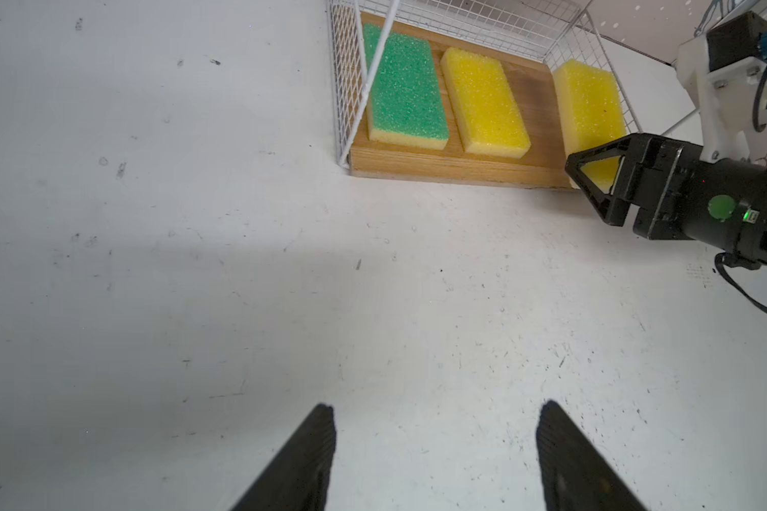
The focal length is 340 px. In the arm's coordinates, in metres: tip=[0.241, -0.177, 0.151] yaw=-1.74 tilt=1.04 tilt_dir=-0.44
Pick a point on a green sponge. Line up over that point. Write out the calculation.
Green sponge: pixel (407, 117)
Going straight down, the gripper lands at: (332, 426)
Gap right in the image: about 0.026 m
Gap up in the image: about 0.211 m
Image right, in the arm's axes = (cos(yaw), sin(yaw)) = (cos(-1.74), sin(-1.74)) = (-0.168, -0.986)
Image up, in the arm's axes = (-sin(yaw), cos(yaw)) = (0.986, -0.168)
Move = gap right * image right + gap up * image up = 0.026 * (-0.168, -0.986) + 0.211 * (0.986, -0.168) = (0.204, -0.061) m
Target = tip + move = (0.241, -0.177) + (0.204, -0.061) = (0.445, -0.238) m
Length of the move = sqrt(0.204^2 + (-0.061)^2) = 0.213 m
Already lined up (within 0.02 m)? 0.213 >= 0.02, so no
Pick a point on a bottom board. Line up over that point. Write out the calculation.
Bottom board: pixel (380, 160)
Going straight down, the gripper lands at: (332, 426)
Gap right in the image: about 0.011 m
Gap up in the image: about 0.179 m
Image right, in the arm's axes = (cos(yaw), sin(yaw)) = (cos(-1.74), sin(-1.74)) = (-0.168, -0.986)
Image up, in the arm's axes = (-sin(yaw), cos(yaw)) = (0.986, -0.168)
Move = gap right * image right + gap up * image up = 0.011 * (-0.168, -0.986) + 0.179 * (0.986, -0.168) = (0.175, -0.041) m
Target = tip + move = (0.241, -0.177) + (0.175, -0.041) = (0.416, -0.218) m
Length of the move = sqrt(0.175^2 + (-0.041)^2) = 0.180 m
Already lined up (within 0.02 m)? 0.180 >= 0.02, so no
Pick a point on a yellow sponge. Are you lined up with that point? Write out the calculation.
Yellow sponge: pixel (482, 98)
Going straight down, the gripper lands at: (332, 426)
Gap right in the image: about 0.103 m
Gap up in the image: about 0.265 m
Image right, in the arm's axes = (cos(yaw), sin(yaw)) = (cos(-1.74), sin(-1.74)) = (-0.168, -0.986)
Image up, in the arm's axes = (-sin(yaw), cos(yaw)) = (0.986, -0.168)
Move = gap right * image right + gap up * image up = 0.103 * (-0.168, -0.986) + 0.265 * (0.986, -0.168) = (0.244, -0.146) m
Target = tip + move = (0.241, -0.177) + (0.244, -0.146) = (0.485, -0.323) m
Length of the move = sqrt(0.244^2 + (-0.146)^2) = 0.284 m
Lined up (within 0.02 m)? 0.284 >= 0.02, so no
